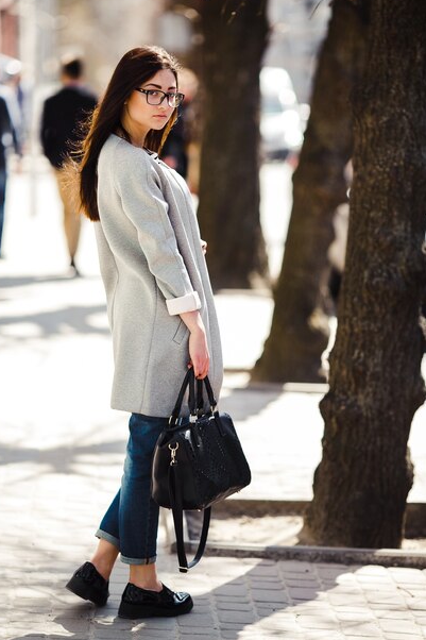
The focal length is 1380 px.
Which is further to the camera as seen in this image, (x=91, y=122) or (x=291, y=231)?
(x=291, y=231)

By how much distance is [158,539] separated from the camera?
5.93 metres

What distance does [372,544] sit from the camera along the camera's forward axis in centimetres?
608

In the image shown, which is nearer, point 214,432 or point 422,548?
point 214,432

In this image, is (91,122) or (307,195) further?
(307,195)

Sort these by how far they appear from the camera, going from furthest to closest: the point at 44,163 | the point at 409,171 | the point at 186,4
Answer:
the point at 44,163 > the point at 186,4 > the point at 409,171

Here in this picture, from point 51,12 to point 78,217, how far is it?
23.4 meters

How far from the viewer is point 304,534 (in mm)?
6234

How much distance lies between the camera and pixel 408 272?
5951 millimetres

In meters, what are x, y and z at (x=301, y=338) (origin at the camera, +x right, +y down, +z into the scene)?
(0.63, 0.13, 9.91)

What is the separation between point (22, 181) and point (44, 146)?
1522 centimetres

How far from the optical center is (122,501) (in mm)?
4778

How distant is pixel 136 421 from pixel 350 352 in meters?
1.60

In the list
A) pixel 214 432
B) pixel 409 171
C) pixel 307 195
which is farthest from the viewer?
pixel 307 195

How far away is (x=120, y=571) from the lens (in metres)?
5.44

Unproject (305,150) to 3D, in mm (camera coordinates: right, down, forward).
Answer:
(650, -1192, 9725)

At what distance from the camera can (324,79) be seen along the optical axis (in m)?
9.72

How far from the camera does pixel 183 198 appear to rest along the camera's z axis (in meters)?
4.69

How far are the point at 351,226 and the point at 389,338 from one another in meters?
0.51

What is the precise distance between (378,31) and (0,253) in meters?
10.3

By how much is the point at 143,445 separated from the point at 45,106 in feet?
30.7

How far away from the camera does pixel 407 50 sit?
18.9 feet

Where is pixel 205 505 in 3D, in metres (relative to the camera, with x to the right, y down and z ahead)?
(-0.02, 0.61, 4.54)
